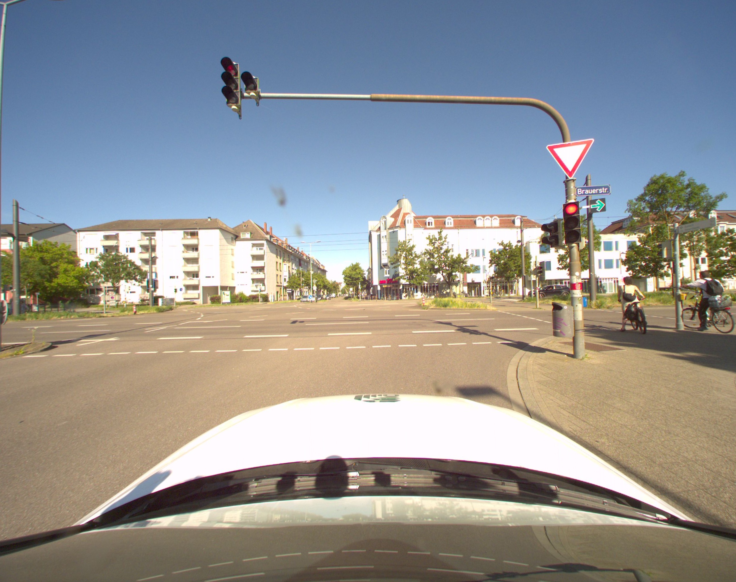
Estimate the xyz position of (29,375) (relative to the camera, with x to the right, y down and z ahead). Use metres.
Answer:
(-6.77, 1.67, 5.43)

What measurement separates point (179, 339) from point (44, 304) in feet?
244

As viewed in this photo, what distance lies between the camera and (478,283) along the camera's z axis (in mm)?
56769

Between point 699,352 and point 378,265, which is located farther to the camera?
point 378,265

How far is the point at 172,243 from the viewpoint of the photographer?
54212 mm

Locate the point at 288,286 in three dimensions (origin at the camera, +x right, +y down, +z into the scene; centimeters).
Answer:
(-2058, -82, 6725)

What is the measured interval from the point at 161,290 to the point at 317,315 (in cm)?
5225

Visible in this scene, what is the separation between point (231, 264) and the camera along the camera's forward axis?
59.6 meters

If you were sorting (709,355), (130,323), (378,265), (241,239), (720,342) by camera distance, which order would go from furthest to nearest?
(241,239)
(378,265)
(130,323)
(720,342)
(709,355)

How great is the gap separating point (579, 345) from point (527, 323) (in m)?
4.77

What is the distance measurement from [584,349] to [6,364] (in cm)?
1336

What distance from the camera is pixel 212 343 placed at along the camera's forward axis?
27.9 feet

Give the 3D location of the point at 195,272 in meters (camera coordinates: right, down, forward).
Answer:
(-35.86, -3.27, 55.50)

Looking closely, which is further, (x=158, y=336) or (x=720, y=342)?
(x=158, y=336)

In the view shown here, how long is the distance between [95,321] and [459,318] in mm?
23569

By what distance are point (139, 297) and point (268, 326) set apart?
5644 cm

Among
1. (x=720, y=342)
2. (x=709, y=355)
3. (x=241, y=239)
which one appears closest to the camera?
(x=709, y=355)

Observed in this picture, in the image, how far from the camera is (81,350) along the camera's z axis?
793cm

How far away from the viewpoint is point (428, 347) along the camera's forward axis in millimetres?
7124

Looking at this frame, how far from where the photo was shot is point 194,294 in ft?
176

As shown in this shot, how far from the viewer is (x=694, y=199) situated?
16.5m

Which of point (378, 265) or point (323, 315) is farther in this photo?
point (378, 265)

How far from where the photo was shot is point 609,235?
50.9 metres
